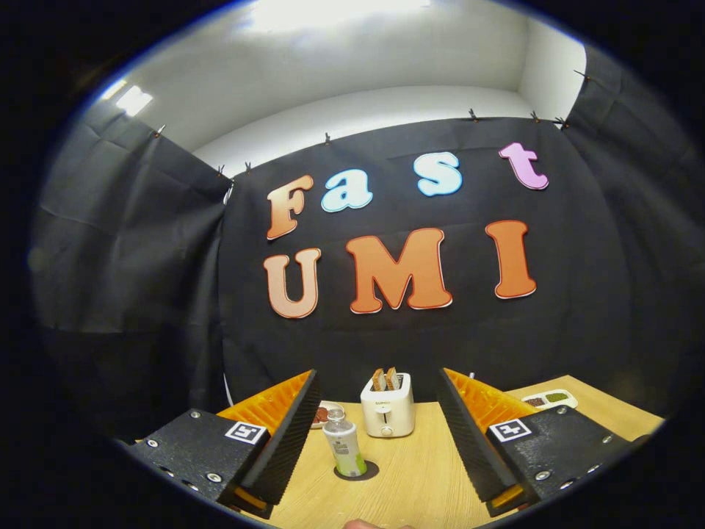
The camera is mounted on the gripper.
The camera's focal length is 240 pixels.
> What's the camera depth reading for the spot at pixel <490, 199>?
72.1 cm
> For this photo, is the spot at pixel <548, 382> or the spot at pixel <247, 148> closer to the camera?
The spot at pixel <548, 382>
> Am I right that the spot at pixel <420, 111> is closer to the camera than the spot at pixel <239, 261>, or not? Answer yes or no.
No
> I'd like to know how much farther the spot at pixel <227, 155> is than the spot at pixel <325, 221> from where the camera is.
90.1 cm
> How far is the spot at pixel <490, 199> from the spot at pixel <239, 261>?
119.2 cm
